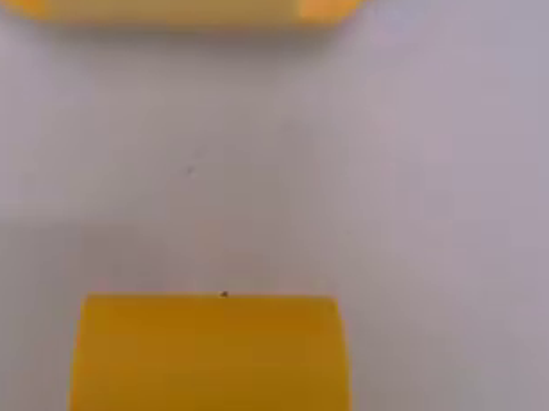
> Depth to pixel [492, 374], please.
12.1 cm, roughly.
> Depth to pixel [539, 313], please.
12.1 cm, roughly.
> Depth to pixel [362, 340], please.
12.0 cm, roughly.
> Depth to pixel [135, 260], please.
11.7 cm, roughly.
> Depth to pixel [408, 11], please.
11.5 cm, roughly.
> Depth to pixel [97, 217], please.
11.6 cm, roughly.
